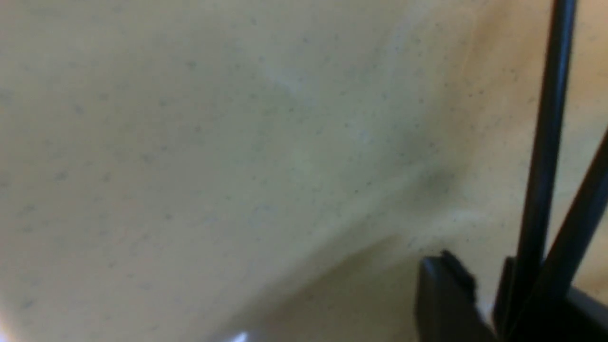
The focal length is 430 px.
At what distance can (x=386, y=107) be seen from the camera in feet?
0.39

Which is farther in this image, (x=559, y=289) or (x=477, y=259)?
(x=477, y=259)

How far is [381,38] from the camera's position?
10.8 centimetres

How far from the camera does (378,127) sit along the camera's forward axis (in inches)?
4.69

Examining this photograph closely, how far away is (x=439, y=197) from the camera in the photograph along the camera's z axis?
135 millimetres

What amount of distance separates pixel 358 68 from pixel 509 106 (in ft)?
0.16

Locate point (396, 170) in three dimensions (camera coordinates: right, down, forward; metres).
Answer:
(0.028, -0.002, 0.127)

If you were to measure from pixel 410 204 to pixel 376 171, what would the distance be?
0.02m

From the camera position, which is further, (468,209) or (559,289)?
(468,209)

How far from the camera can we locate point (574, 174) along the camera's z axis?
136 mm

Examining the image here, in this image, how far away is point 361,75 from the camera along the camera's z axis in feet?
0.36

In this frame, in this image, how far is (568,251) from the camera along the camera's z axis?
0.10 metres

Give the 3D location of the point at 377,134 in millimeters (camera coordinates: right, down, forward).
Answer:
(21, -12, 120)

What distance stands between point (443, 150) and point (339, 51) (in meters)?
0.05

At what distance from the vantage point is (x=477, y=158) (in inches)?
5.21

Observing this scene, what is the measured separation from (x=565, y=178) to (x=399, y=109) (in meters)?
0.06

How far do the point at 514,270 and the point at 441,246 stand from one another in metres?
0.03

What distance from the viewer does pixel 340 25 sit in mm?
103

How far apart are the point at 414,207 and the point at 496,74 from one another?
1.74 inches

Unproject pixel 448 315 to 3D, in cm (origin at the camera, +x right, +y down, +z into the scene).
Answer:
(3.3, 3.1, 9.6)
